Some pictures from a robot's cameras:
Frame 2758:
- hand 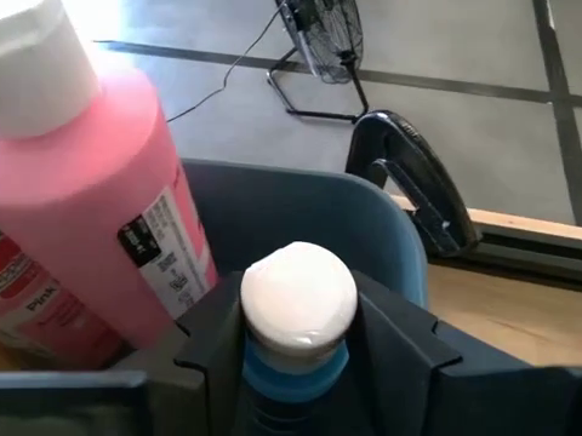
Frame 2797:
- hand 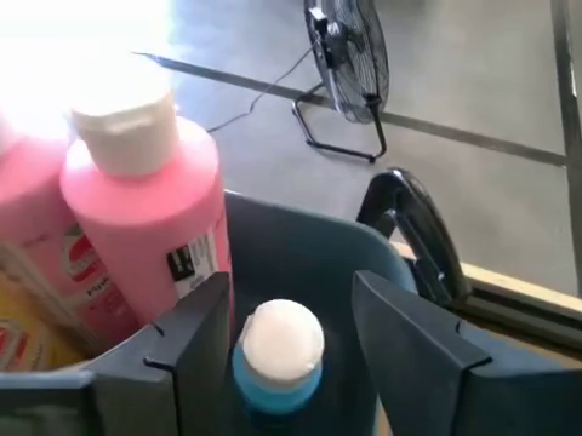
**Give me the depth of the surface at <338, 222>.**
18.6 centimeters

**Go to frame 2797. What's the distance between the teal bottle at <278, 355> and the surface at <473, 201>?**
149.5 centimeters

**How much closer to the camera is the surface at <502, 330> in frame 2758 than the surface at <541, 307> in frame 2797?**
3.3 centimeters

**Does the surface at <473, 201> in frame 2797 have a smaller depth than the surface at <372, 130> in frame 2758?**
no

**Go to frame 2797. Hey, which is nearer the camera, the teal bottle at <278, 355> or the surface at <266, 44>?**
the teal bottle at <278, 355>

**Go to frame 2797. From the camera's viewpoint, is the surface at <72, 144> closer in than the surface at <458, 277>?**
yes

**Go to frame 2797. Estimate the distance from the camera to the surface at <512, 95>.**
190.3 centimeters

